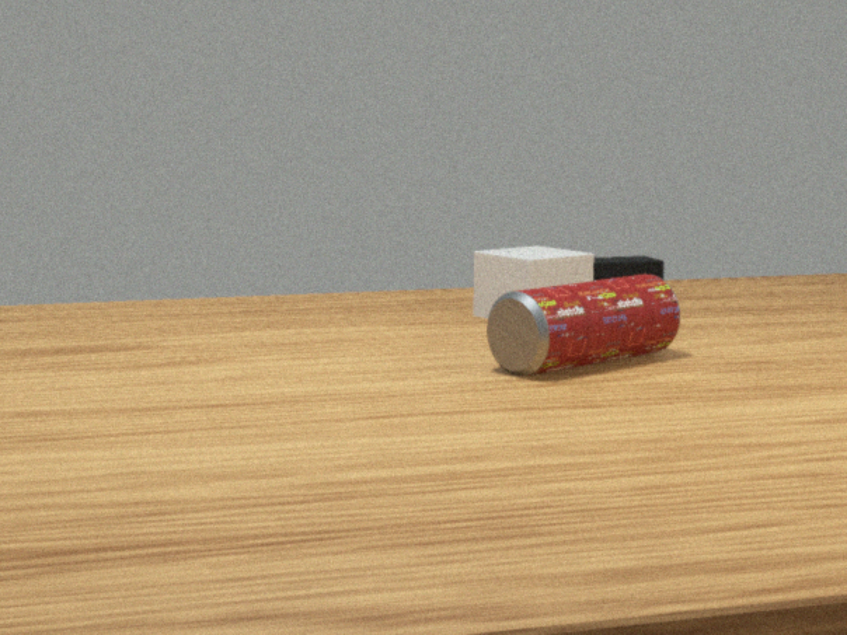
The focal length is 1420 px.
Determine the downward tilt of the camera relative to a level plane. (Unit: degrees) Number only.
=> 9
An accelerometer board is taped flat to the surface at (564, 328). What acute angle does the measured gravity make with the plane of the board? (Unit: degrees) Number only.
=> 11
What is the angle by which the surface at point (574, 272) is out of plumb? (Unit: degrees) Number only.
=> 0
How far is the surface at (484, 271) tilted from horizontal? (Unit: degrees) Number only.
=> 90
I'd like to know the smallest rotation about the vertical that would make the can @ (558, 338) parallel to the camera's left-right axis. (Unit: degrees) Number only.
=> 42
